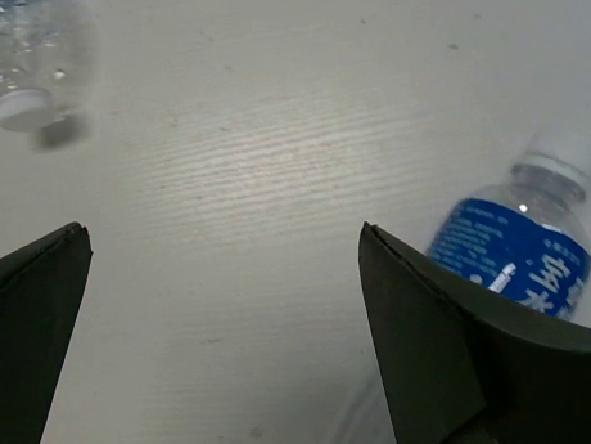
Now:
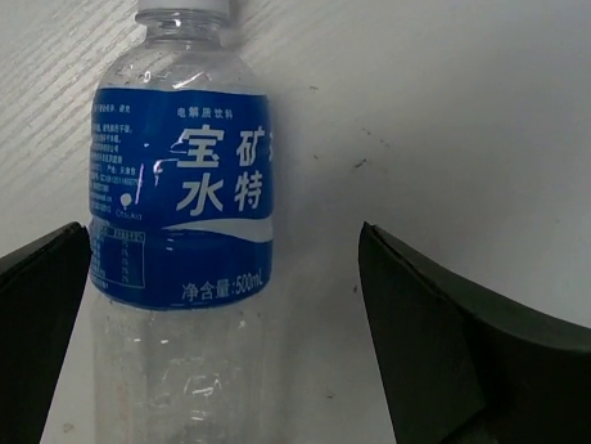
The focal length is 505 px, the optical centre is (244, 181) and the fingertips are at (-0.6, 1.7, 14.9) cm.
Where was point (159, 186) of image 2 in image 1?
[508, 283]
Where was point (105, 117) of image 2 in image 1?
[481, 219]
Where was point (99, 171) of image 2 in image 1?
[456, 251]
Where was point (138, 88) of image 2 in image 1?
[517, 212]
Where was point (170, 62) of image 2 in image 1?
[540, 206]
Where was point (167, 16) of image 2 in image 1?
[550, 176]
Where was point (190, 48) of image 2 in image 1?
[554, 204]
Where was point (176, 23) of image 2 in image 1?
[550, 184]
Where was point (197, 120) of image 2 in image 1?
[557, 253]
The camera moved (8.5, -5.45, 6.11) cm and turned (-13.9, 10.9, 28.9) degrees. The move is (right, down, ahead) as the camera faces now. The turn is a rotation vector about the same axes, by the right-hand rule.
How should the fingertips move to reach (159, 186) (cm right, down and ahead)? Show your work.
Same point in image 1: (508, 283)
Lens distortion: small
Without the rotation = (508, 283) rotated by (13.9, -10.9, -28.9) degrees = (386, 53)
Disparity in x = 386 - 159 = 227 px
Pixels from centre = 386 - 244 = 142 px
Depth = (focal length * move right - pixels from centre * move ahead) / disparity = (505 * 8.5 - 142 * 6.11) / 227 = (4292.5 - 867.62) / 227 = 3424.88 / 227 = 15.1 cm
Right of the camera = (x - centre x) * depth / focal length = (159 - 244) * 15.1 / 505 = -2.5 cm
Down from the camera = (y - centre y) * depth / focal length = (186 - 181) * 15.1 / 505 = 0.1 cm
From the fingertips = (right, down, depth) - fingertips = (-2.5, 0.1, 15.1) - (-0.6, 1.7, 14.9) = (-1.9, -1.6, 0.2) cm
Between the fingers? maybe
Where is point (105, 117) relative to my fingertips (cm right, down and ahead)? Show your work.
Same point in image 1: (481, 219)
Lens distortion: small
Without the rotation = (481, 219) rotated by (13.9, -10.9, -28.9) degrees = (341, 9)
Disparity in x = 341 - 105 = 236 px
Pixels from centre = 341 - 244 = 97 px
Depth = (focal length * move right - pixels from centre * move ahead) / disparity = (505 * 8.5 - 97 * 6.11) / 236 = (4292.5 - 592.67) / 236 = 3699.83 / 236 = 15.7 cm
Right of the camera = (x - centre x) * depth / focal length = (105 - 244) * 15.7 / 505 = -4.3 cm
Down from the camera = (y - centre y) * depth / focal length = (117 - 181) * 15.7 / 505 = -2.0 cm
From the fingertips = (right, down, depth) - fingertips = (-4.3, -2.0, 15.7) - (-0.6, 1.7, 14.9) = (-3.7, -3.7, 0.8) cm
Between the fingers? no
